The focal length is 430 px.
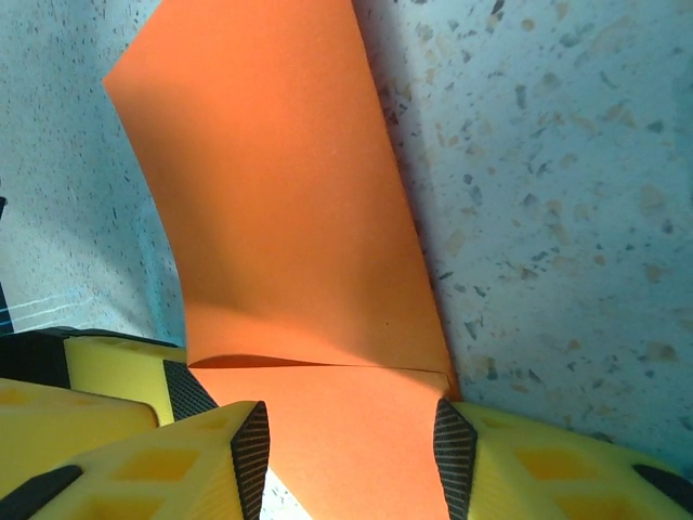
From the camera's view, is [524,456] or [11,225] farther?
[11,225]

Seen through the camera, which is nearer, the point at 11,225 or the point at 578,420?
the point at 578,420

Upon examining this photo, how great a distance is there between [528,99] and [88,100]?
19.5 cm

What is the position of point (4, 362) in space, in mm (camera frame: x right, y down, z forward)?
(-121, 35, 148)

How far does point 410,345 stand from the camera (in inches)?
3.65

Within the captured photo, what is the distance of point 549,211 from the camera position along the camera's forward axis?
69 millimetres

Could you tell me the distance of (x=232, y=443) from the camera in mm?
70

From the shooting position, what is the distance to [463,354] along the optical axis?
0.087m

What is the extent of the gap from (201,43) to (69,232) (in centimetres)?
19.7

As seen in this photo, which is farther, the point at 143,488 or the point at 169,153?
the point at 169,153

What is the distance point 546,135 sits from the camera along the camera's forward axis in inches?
2.63

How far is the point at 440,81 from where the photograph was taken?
0.076 m

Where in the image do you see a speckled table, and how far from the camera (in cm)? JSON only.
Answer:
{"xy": [563, 217], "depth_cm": 6.8}

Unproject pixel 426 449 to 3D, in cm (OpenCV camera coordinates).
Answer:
(1.8, 4.3, 9.7)

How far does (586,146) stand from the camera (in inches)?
2.49

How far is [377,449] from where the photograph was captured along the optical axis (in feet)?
0.355

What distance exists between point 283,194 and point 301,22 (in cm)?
3.9

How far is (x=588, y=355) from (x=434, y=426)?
3.8 cm
